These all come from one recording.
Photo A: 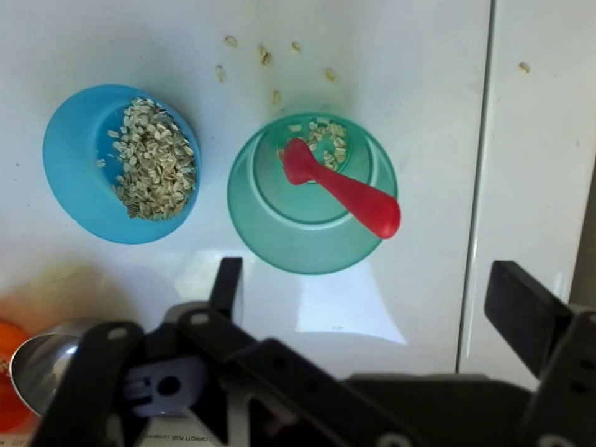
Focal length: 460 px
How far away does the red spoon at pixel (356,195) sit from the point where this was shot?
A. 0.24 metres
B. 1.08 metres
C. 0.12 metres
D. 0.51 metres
A
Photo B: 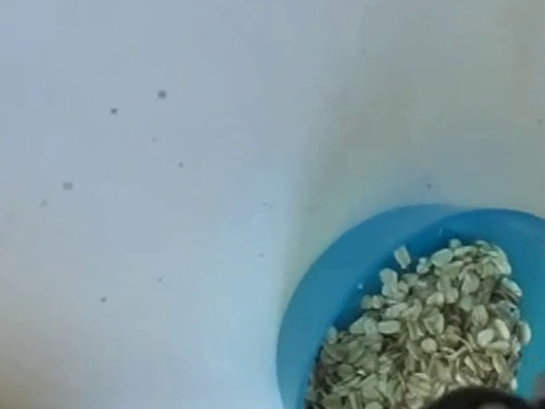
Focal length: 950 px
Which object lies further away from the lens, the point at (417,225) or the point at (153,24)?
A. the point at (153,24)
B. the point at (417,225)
B
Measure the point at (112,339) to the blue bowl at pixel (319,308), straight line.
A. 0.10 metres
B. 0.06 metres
B
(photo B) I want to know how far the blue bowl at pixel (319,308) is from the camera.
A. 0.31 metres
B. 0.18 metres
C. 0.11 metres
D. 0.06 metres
A
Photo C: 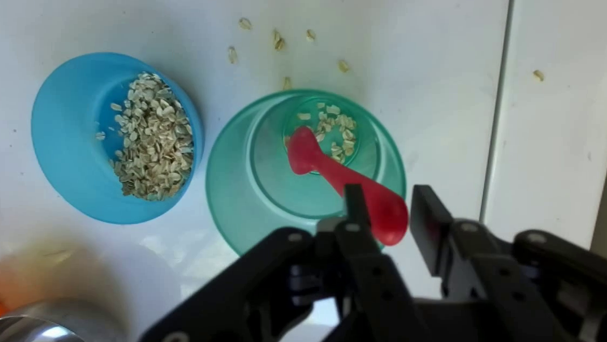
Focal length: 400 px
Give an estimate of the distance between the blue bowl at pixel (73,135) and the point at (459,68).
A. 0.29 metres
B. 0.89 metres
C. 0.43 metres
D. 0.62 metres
A
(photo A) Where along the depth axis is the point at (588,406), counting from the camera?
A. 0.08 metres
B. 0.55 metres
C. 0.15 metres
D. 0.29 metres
A
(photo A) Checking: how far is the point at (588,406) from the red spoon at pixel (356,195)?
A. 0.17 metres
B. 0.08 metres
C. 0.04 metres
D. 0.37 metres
A
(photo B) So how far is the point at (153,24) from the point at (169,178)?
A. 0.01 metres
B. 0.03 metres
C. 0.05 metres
C
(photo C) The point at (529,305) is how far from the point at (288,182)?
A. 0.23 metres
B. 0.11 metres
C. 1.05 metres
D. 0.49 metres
A
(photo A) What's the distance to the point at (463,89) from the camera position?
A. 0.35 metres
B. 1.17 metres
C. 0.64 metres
A
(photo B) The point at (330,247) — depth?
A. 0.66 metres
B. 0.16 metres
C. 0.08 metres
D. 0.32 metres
D
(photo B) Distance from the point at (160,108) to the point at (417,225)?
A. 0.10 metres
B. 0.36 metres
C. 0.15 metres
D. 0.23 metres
A
